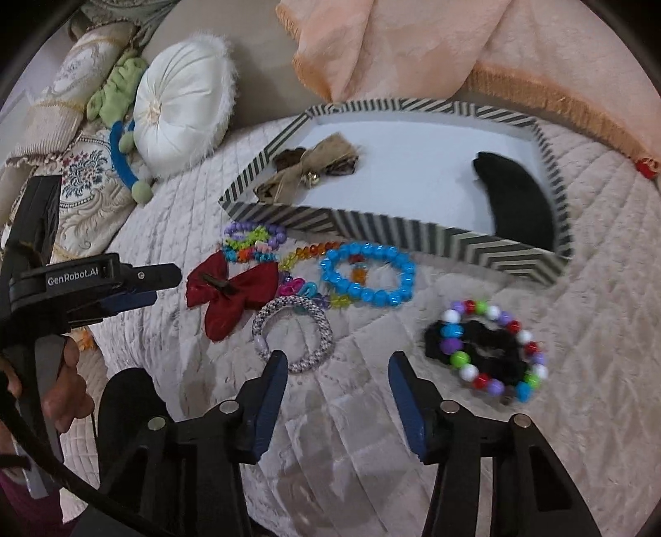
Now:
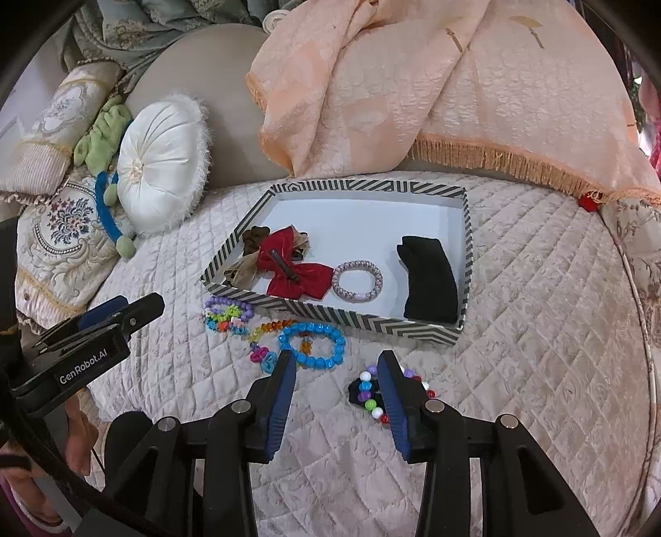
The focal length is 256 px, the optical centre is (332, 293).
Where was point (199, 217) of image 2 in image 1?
[223, 152]
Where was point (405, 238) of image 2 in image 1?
[481, 154]
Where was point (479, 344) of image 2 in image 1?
[575, 288]
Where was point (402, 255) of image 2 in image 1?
[479, 171]
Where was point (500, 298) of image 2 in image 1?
[588, 238]
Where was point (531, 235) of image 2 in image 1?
[604, 182]
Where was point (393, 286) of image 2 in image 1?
[470, 207]
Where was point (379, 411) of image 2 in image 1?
[472, 370]
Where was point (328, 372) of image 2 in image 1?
[392, 312]
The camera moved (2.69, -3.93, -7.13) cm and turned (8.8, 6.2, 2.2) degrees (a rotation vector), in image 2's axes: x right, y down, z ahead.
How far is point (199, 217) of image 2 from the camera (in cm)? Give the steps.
In image 1: (223, 152)
Lens distortion: too large to triangulate
Depth ≈ 52.5 cm
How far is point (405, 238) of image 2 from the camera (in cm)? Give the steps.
In image 1: (481, 154)
Lens distortion: too large to triangulate
Depth ≈ 28.2 cm
